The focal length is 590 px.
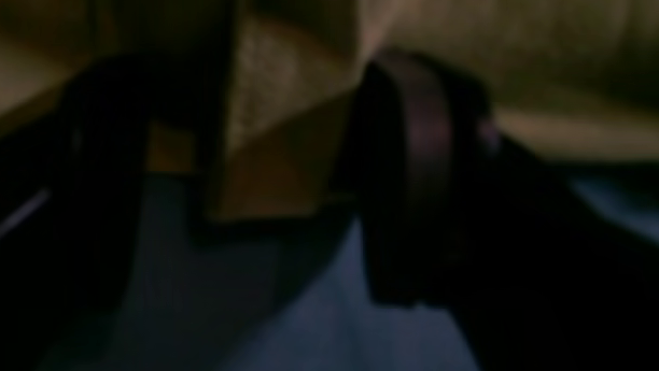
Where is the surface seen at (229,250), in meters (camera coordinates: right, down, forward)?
(-0.021, 0.013, 0.123)

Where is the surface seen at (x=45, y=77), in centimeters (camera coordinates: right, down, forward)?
(-5.3, -2.0, 10.3)

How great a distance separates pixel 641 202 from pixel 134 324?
0.107m

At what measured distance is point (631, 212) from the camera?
12.3 centimetres

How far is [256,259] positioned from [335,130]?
0.131 feet

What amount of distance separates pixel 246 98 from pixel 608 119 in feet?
0.234

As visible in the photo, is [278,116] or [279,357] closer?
[278,116]

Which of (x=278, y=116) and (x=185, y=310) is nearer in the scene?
(x=278, y=116)

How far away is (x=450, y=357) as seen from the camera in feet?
0.427

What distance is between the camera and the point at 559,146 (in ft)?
0.382

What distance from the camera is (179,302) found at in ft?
0.406

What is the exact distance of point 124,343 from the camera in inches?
4.89

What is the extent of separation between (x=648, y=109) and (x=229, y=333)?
0.313 feet

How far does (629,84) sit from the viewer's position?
11.6cm

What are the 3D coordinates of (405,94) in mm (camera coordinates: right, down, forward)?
(10, -13, 81)

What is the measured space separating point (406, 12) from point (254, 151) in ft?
0.124

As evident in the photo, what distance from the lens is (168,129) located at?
10.8cm

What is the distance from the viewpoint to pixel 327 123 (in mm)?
96

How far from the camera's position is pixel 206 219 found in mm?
122
